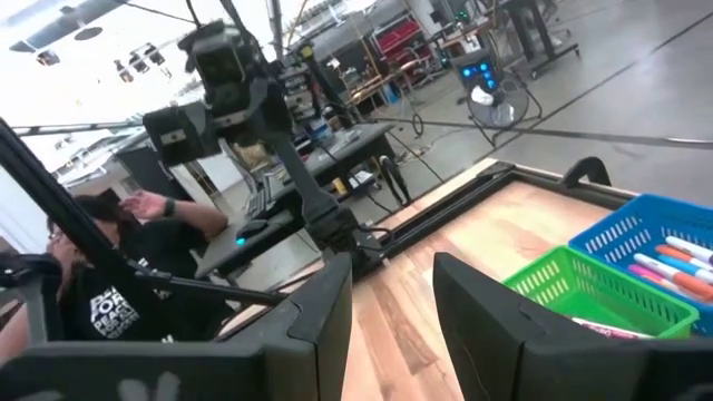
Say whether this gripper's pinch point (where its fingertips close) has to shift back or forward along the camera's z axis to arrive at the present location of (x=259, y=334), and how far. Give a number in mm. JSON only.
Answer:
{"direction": "back", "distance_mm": 50}

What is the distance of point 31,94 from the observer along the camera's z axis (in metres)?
3.38

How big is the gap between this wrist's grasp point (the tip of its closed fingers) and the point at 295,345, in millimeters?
57

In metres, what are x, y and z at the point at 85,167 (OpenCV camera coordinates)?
(-2.934, -0.365, 3.843)

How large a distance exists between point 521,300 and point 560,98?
378.3cm

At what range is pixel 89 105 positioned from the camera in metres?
3.72

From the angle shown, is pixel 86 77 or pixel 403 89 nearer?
pixel 86 77

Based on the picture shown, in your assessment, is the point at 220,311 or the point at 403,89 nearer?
the point at 220,311

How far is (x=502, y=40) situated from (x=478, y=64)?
1171 millimetres

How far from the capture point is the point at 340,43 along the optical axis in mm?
4437

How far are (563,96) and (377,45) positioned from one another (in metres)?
2.28

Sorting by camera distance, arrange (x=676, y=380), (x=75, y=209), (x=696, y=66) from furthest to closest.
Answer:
1. (x=696, y=66)
2. (x=75, y=209)
3. (x=676, y=380)

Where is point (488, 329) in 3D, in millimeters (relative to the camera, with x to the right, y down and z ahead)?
(25, 25, 69)

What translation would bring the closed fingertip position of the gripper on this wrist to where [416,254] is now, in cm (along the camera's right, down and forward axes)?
(9.9, 8.0, 56.6)

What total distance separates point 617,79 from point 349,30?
9.500ft

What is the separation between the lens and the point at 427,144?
159.08 inches

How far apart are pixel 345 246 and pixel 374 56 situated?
4.31 metres

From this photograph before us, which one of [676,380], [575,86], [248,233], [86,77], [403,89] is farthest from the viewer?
[403,89]

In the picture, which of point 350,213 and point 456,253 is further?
point 350,213

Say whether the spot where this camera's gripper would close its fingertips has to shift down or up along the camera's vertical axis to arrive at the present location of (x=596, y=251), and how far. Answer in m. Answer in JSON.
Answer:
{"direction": "down", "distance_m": 0.038}

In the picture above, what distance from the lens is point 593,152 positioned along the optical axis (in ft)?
7.52

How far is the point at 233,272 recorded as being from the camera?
1.08 meters

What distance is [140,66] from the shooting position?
3.79 metres

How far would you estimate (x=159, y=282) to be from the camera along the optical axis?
2.082 ft

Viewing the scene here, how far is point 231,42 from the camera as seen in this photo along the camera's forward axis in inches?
15.27

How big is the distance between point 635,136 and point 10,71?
5.00 m

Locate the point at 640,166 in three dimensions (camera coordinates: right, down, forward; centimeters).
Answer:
(153.2, -19.0, 193.5)
